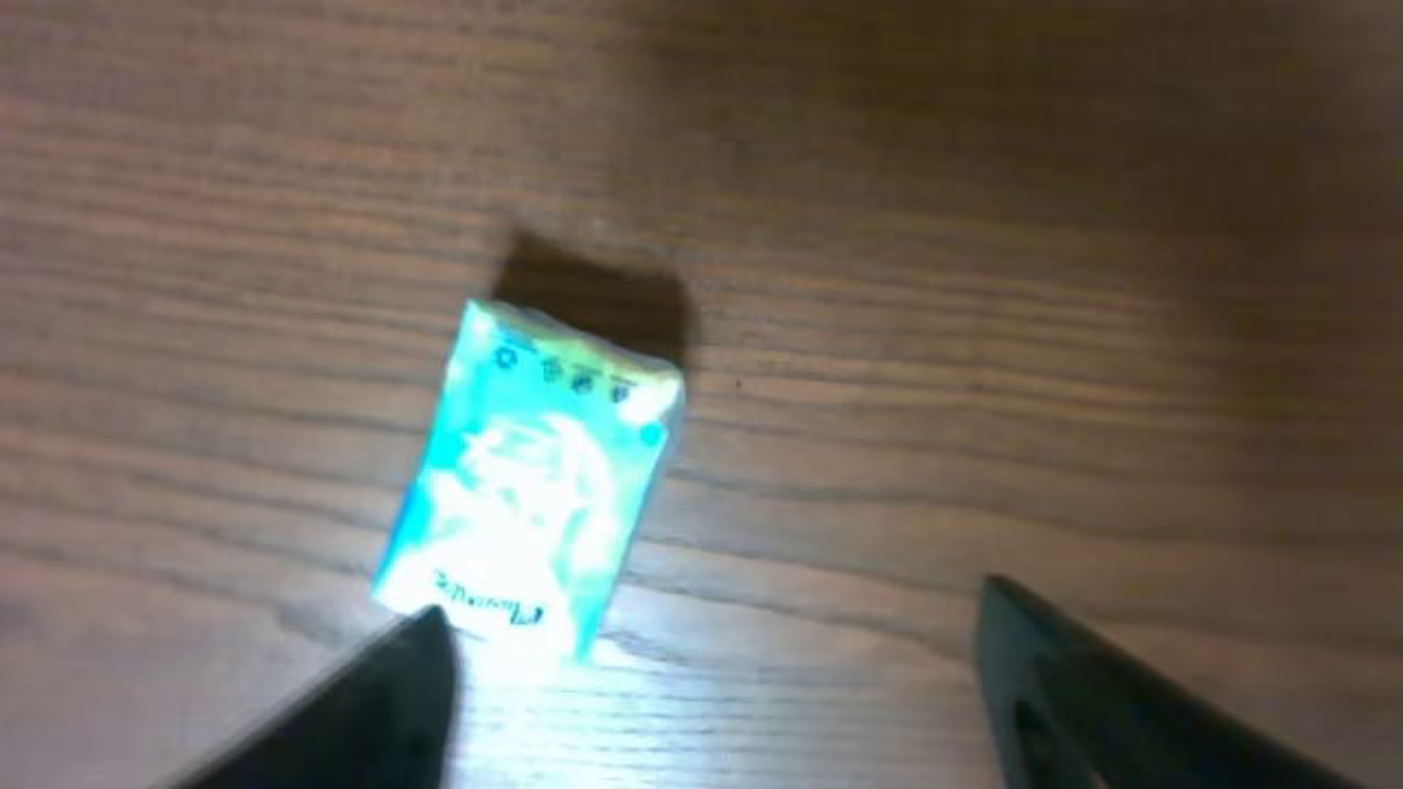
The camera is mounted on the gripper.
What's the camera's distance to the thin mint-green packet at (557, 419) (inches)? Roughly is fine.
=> 6 inches.
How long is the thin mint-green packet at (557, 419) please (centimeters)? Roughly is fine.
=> 7 centimeters.
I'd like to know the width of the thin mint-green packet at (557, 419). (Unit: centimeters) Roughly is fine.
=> 5 centimeters.
